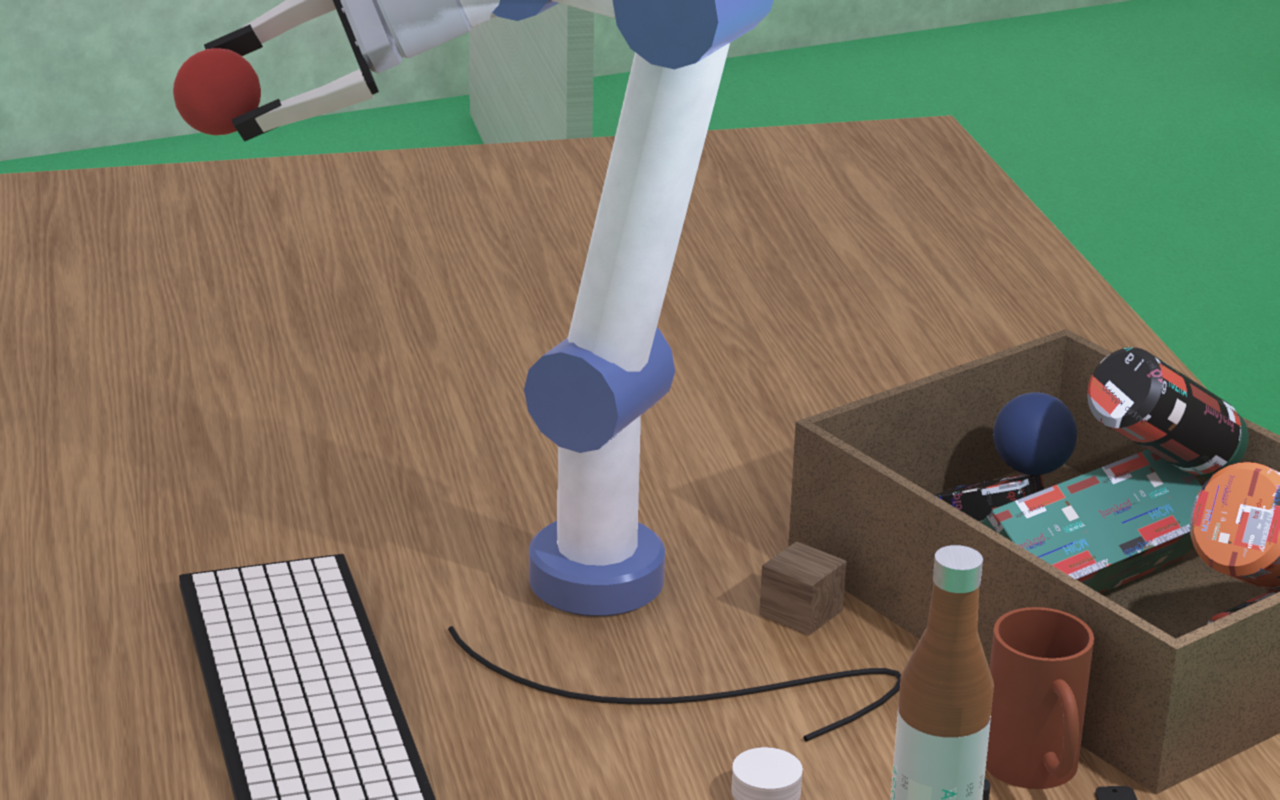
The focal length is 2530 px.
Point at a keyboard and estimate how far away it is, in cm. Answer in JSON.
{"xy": [300, 684], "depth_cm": 183.6}
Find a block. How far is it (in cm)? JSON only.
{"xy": [802, 588], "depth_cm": 192.2}
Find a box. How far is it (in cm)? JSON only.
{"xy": [1106, 521], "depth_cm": 194.8}
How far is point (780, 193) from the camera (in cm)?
271.9
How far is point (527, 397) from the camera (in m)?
1.90
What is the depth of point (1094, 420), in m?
2.14
